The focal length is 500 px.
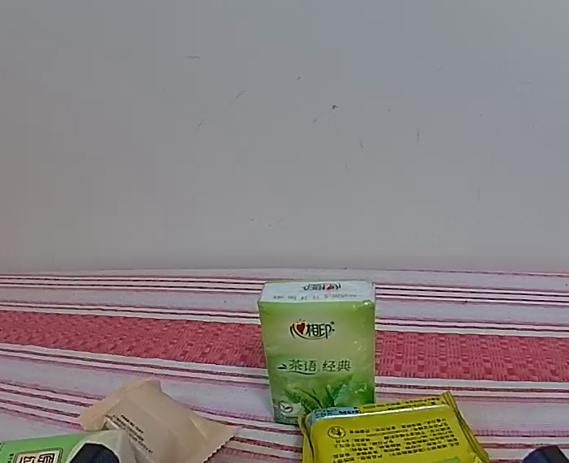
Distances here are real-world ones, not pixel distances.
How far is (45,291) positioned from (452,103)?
377 mm

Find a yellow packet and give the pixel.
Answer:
(391, 447)

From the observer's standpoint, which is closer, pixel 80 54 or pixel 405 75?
pixel 405 75

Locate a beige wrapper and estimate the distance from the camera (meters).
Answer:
[151, 426], 0.222 meters

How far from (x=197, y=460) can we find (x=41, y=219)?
1.203 ft

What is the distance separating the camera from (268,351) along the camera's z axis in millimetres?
229

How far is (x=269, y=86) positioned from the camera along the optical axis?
0.38 m

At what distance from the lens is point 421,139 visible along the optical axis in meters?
0.37

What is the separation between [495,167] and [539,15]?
12.5 cm

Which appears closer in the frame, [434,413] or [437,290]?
[434,413]

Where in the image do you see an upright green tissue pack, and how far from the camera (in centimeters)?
(318,349), 22.5 centimeters

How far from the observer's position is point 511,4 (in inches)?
12.46

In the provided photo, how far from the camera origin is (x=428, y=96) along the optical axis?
358 mm

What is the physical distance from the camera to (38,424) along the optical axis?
9.57 inches

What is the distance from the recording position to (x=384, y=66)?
1.173 feet

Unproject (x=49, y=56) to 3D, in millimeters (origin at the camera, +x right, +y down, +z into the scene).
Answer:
(-220, -170, 416)

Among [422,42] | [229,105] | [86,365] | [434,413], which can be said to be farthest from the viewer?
[229,105]

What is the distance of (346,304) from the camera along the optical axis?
8.56 inches

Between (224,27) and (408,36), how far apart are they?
5.56 inches

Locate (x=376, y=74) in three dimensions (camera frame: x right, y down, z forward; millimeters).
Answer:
(67, -120, 362)
